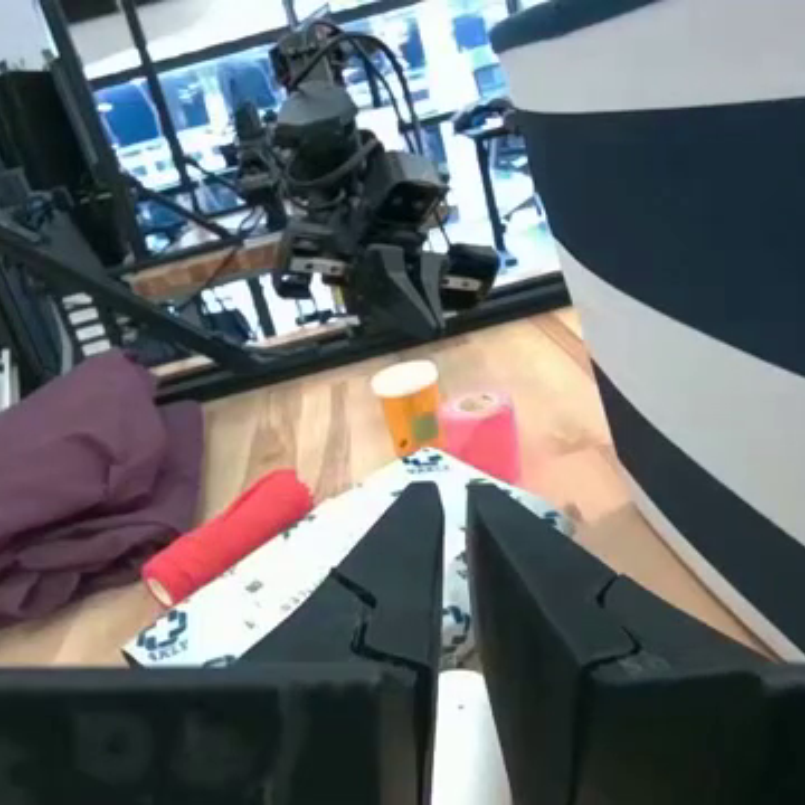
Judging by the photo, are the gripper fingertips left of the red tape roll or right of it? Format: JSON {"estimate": "right"}
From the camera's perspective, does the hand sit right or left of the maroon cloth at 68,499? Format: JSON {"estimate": "right"}
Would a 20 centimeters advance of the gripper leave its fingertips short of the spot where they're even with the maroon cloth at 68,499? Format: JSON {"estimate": true}
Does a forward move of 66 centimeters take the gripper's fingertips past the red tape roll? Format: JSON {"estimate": true}
